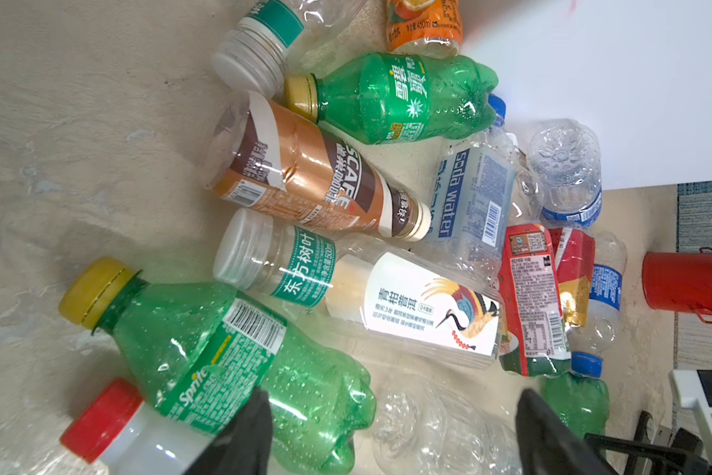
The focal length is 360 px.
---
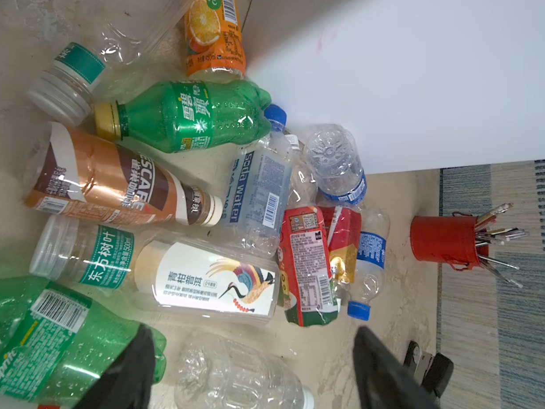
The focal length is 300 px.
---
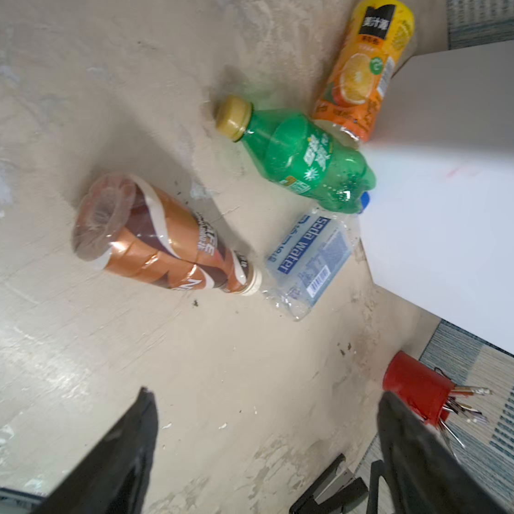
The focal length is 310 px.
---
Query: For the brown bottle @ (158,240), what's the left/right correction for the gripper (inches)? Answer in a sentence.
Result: The arm's lateral step to align the jaws with the brown bottle @ (158,240) is 2.5 in to the left.
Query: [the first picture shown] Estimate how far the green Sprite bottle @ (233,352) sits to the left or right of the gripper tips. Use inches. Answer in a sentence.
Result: Measured left/right from the fingertips, the green Sprite bottle @ (233,352) sits 2.9 in to the left.
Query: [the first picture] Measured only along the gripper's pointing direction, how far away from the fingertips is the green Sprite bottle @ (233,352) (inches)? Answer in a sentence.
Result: Ignoring sideways offset, the green Sprite bottle @ (233,352) is ahead of the fingertips along the gripper's pointing direction by 2.4 in.
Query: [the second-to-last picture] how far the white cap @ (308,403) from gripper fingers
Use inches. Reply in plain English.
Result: Straight-line range from the fingertips to the white cap @ (308,403): 12.0 in.
